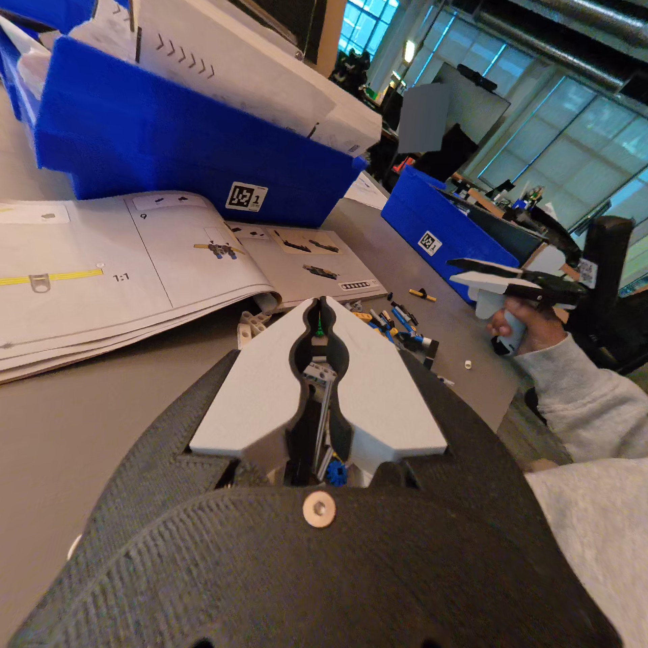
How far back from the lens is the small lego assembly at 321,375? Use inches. 8.2in or so.
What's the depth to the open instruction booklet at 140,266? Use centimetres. Approximately 17.9cm.
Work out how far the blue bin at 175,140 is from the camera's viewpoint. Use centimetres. 19.9cm.
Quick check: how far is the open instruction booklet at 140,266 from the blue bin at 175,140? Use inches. 3.9in or so.
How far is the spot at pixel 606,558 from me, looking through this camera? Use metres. Roughly 0.174m.
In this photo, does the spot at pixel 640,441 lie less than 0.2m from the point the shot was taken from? no
